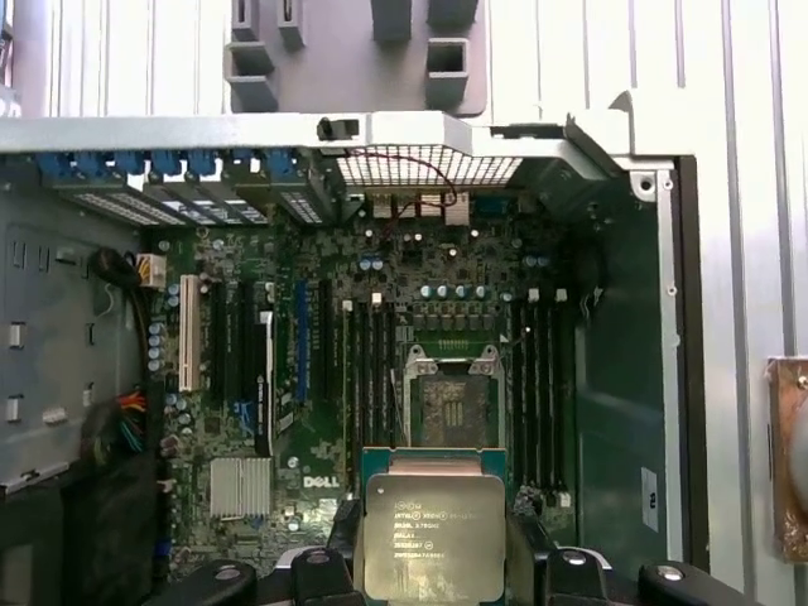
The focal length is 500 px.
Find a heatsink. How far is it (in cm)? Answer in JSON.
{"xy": [241, 485], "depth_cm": 36.4}
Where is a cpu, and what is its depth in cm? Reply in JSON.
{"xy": [432, 537], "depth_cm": 15.1}
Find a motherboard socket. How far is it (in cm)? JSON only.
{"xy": [451, 407], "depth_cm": 37.4}
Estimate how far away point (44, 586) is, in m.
0.249
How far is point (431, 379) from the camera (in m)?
0.375
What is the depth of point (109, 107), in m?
0.410
